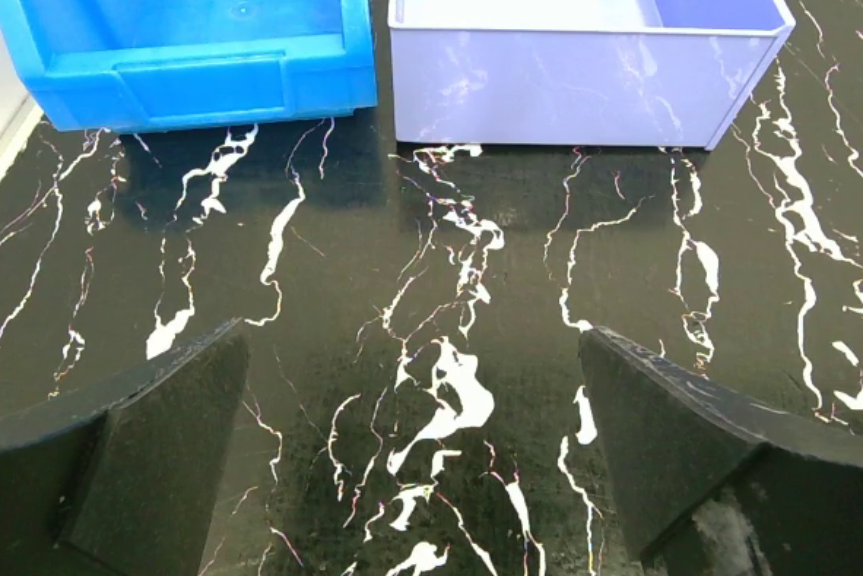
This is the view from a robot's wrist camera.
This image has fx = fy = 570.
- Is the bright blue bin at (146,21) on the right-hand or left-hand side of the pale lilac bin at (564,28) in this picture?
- left
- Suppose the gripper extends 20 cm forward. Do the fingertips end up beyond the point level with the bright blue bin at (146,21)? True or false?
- false
